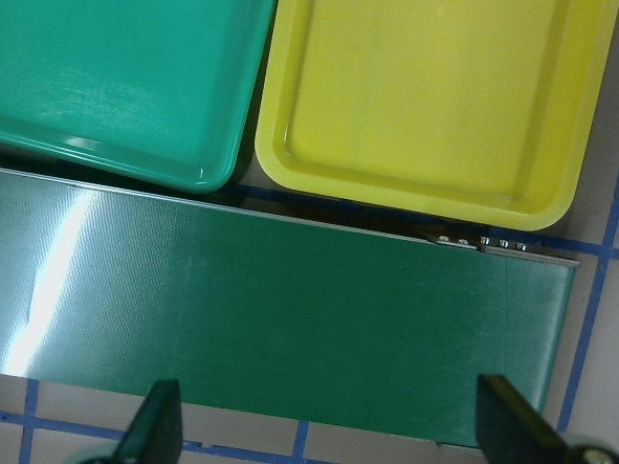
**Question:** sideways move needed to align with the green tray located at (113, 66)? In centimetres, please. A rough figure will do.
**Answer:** 16 cm to the left.

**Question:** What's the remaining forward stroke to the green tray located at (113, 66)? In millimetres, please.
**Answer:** 264 mm.

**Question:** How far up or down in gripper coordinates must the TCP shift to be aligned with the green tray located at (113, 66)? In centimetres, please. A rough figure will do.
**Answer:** 15 cm up.

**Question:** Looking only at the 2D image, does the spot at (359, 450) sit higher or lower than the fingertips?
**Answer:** Lower.

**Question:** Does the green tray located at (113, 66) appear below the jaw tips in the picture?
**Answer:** No.

